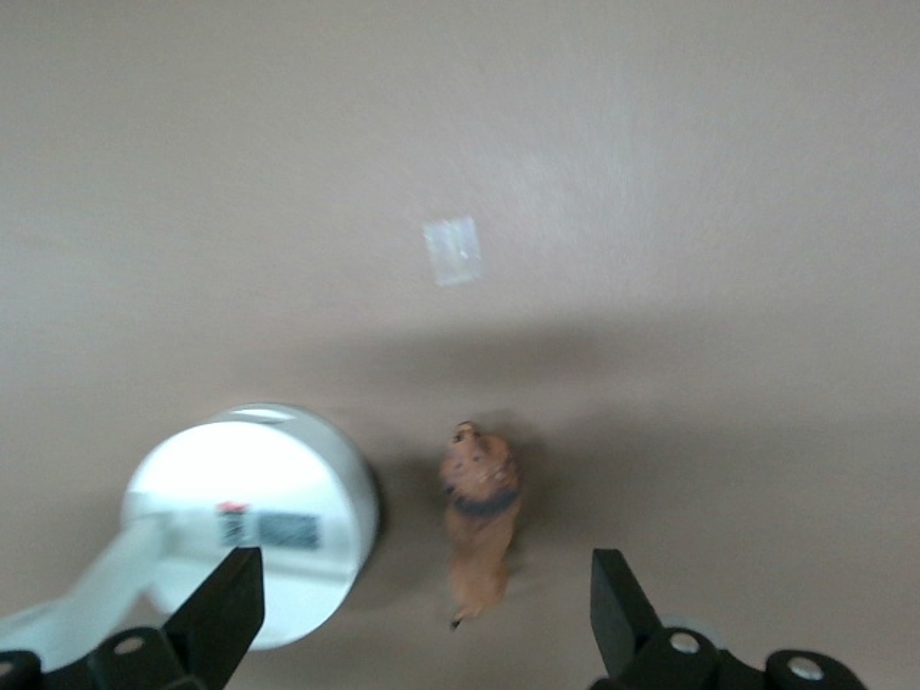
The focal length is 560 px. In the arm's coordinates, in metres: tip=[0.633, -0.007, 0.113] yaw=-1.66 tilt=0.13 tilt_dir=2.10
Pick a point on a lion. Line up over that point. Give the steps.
Lion: pixel (483, 522)
Spot straight below the gripper: (452, 490)
Error right in the picture: about 0.011 m
Error up in the picture: about -0.016 m
Picture right, in the arm's axes = (cos(yaw), sin(yaw)) = (cos(-1.66), sin(-1.66)) = (-0.089, -0.996)
Picture up, in the arm's axes = (-sin(yaw), cos(yaw)) = (0.996, -0.089)
Move = error right * picture right + error up * picture up = 0.011 * (-0.089, -0.996) + (-0.016) * (0.996, -0.089) = (-0.017, -0.010) m
New position = tip + move = (0.633, -0.007) + (-0.017, -0.010) = (0.616, -0.017) m
Distance to move = sqrt((-0.017)^2 + (-0.010)^2) = 0.01972 m
Already lined up (within 0.02 m)? 0.01972 < 0.02, so yes
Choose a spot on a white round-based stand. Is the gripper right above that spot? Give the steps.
White round-based stand: pixel (252, 519)
Spot straight below the gripper: (452, 490)
Error right in the picture: about -0.105 m
Error up in the picture: about -0.036 m
Picture right, in the arm's axes = (cos(yaw), sin(yaw)) = (cos(-1.66), sin(-1.66)) = (-0.089, -0.996)
Picture up, in the arm's axes = (-sin(yaw), cos(yaw)) = (0.996, -0.089)
Move = error right * picture right + error up * picture up = -0.105 * (-0.089, -0.996) + (-0.036) * (0.996, -0.089) = (-0.027, 0.108) m
New position = tip + move = (0.633, -0.007) + (-0.027, 0.108) = (0.606, 0.101) m
Distance to move = sqrt((-0.027)^2 + 0.108^2) = 0.111 m
Lined up (within 0.02 m)? 0.111 >= 0.02, so no
